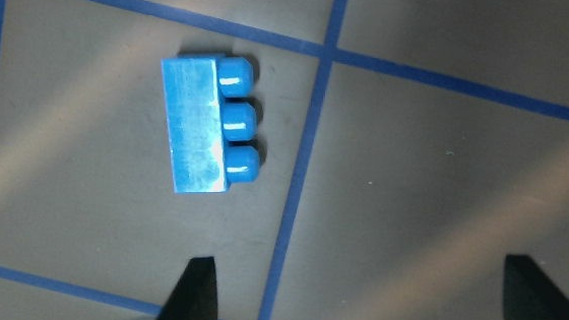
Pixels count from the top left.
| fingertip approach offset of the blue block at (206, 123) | 16.2 centimetres |
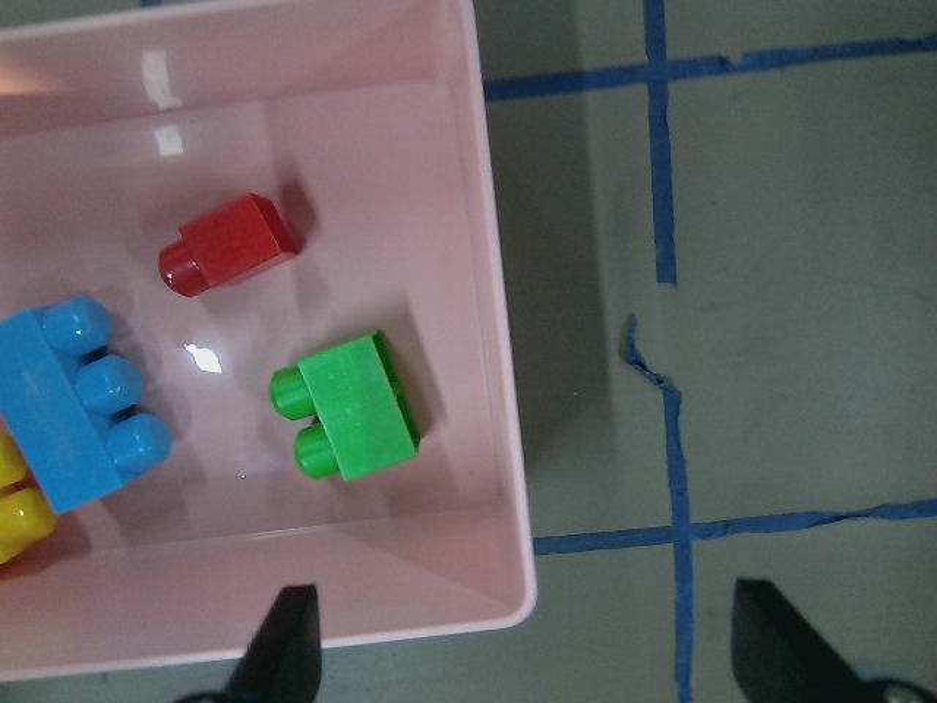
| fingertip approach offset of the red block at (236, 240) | 16.0 centimetres |
